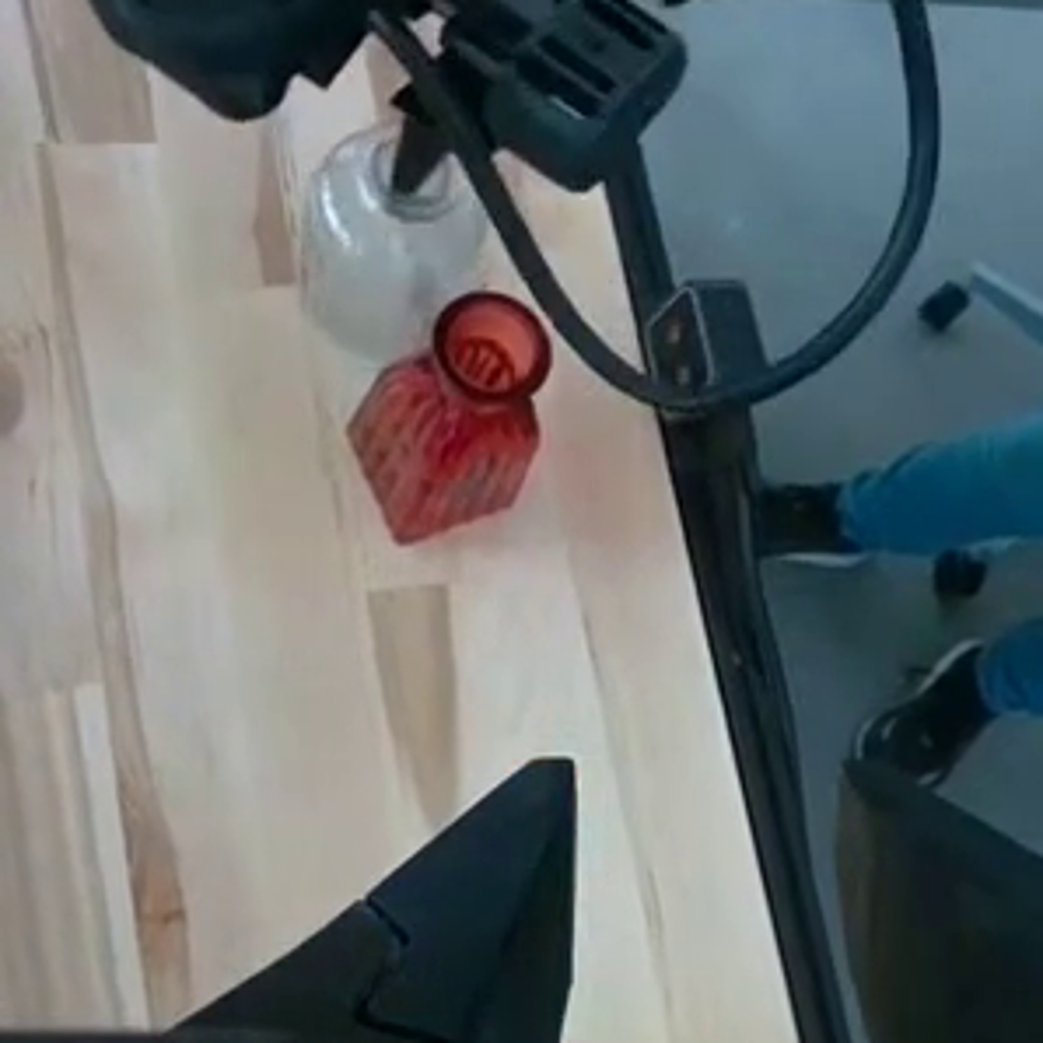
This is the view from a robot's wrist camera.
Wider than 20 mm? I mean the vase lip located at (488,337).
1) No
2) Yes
2) Yes
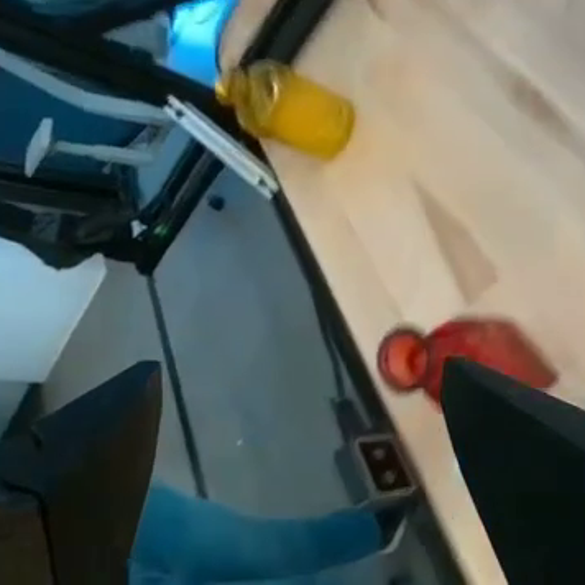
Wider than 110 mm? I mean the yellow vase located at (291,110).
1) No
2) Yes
1) No
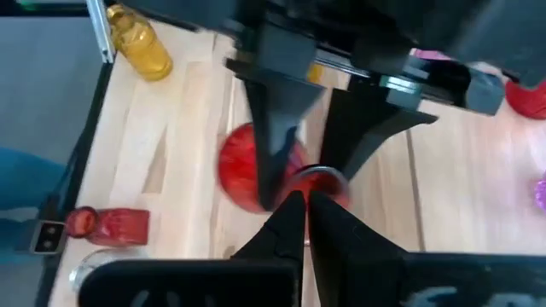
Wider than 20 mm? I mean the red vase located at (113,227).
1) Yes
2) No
1) Yes
